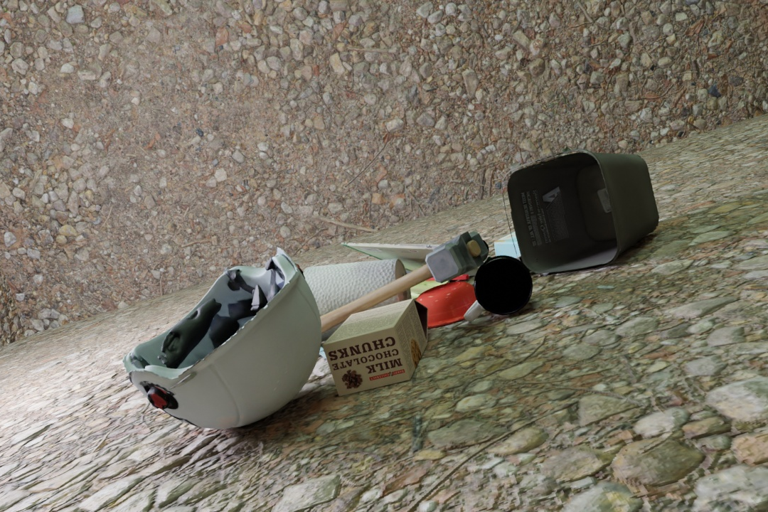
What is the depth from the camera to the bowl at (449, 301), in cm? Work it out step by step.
Edge pixels: (419, 303), (471, 284)
True size across the view: about 9.0 cm
Size in pixels = sqrt((471 - 419)^2 + (303 - 284)^2) = 55 px
Focal length: about 650 px
Distance = focal length * true size / size in pixels = 650 * 9.0 / 55 = 106.4 cm
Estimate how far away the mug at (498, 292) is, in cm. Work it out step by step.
Edge pixels: (473, 288), (532, 288)
True size across the view: about 8.8 cm
Size in pixels = 532 - 473 = 59 px
Distance = focal length * true size / size in pixels = 650 * 8.8 / 59 = 96.9 cm
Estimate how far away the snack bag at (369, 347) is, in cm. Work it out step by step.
Edge pixels: (326, 360), (426, 334)
True size across the view: about 14.2 cm
Size in pixels = sqrt((426 - 326)^2 + (360 - 334)^2) = 103 px
Distance = focal length * true size / size in pixels = 650 * 14.2 / 103 = 89.6 cm
